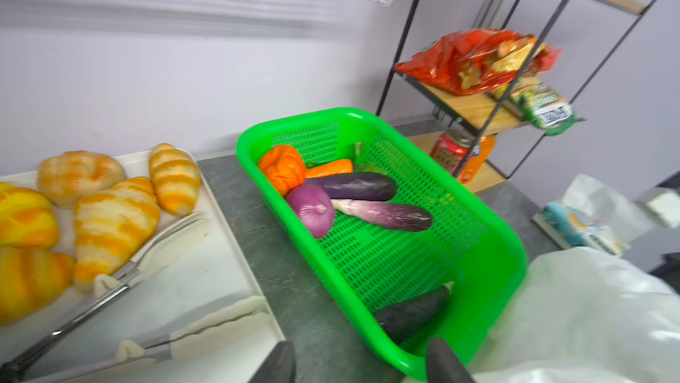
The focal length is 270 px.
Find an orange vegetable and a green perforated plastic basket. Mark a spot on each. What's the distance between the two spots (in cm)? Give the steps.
Orange vegetable: at (282, 165), depth ≈ 36.2 cm
Green perforated plastic basket: at (375, 266), depth ≈ 39.2 cm
Difference across the image ≈ 18.5 cm
Depth difference = 39.2 - 36.2 = 3.0 cm
Straight-line distance = sqrt(difference across the image^2 + depth difference^2) = sqrt(18.5^2 + 3.0^2) = 18.7 cm
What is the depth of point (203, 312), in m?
0.297
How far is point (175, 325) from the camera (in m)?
0.283
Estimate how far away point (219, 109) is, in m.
0.450
